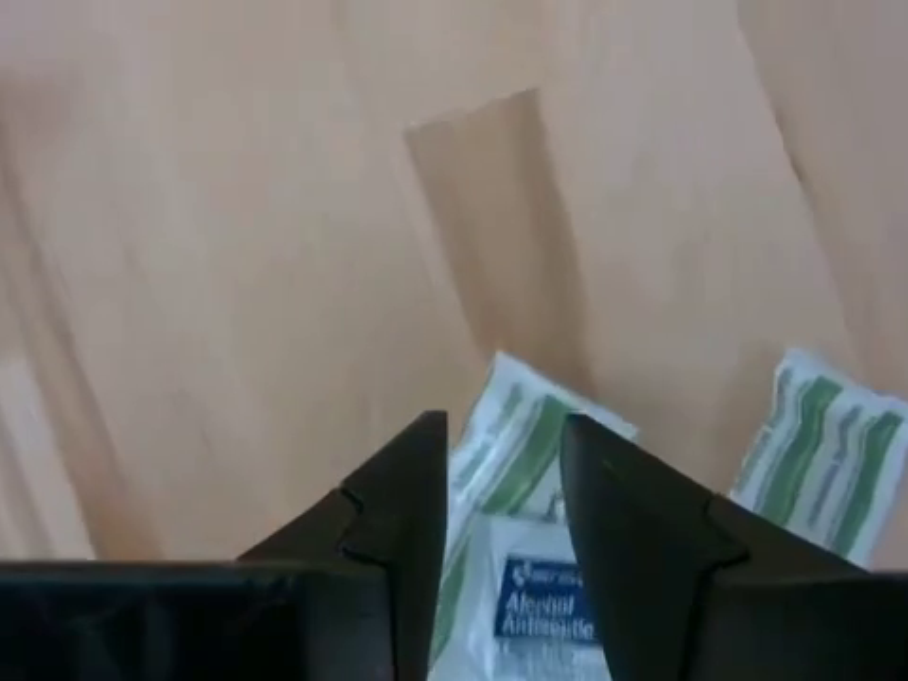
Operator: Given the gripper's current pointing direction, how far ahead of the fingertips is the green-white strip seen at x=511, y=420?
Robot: 2.5cm
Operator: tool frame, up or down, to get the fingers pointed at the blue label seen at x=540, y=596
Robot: down
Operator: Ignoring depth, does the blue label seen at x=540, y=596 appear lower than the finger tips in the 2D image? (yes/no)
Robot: yes
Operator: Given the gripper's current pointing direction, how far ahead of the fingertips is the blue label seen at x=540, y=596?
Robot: 0.9cm
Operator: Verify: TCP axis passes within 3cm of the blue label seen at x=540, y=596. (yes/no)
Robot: no
